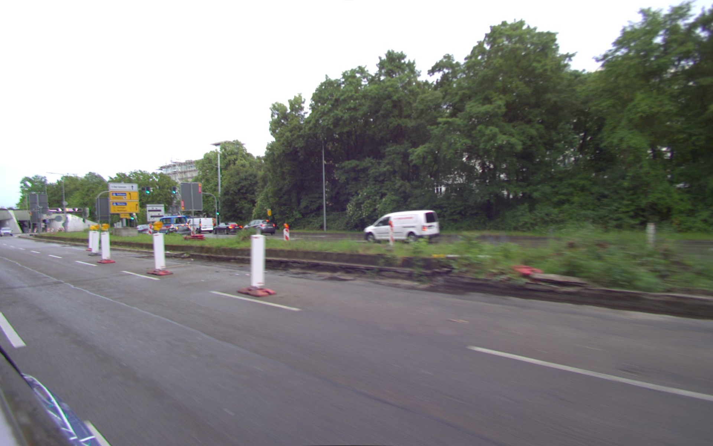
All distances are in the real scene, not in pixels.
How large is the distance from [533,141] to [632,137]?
6017 millimetres

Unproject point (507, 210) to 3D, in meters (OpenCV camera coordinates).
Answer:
(12.15, -0.89, 28.76)

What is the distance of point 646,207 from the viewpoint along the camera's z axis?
22214 millimetres

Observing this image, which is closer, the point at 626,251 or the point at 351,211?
the point at 626,251

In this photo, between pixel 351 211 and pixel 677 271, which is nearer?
pixel 677 271

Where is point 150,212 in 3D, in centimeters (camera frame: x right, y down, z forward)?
(-4033, -174, 7472)

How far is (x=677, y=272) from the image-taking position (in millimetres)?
7111

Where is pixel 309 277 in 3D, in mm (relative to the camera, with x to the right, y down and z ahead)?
(-1256, 1653, 11371)

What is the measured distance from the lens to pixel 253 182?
56434mm

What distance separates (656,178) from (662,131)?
11.1 ft

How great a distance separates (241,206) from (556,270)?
52248mm

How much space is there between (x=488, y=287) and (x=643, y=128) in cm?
2252

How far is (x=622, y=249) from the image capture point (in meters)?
7.69

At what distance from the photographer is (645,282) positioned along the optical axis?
6.65m

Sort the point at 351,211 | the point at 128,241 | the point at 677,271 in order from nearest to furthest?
1. the point at 677,271
2. the point at 128,241
3. the point at 351,211

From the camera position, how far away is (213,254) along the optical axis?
16912 mm

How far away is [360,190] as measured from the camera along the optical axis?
127ft

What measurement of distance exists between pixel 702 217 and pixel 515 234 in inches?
371

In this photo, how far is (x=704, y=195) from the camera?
69.7 feet

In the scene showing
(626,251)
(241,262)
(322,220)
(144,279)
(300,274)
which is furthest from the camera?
(322,220)

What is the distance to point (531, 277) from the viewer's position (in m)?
7.96

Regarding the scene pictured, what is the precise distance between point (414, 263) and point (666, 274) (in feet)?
17.0

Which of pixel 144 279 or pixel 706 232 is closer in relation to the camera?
pixel 144 279
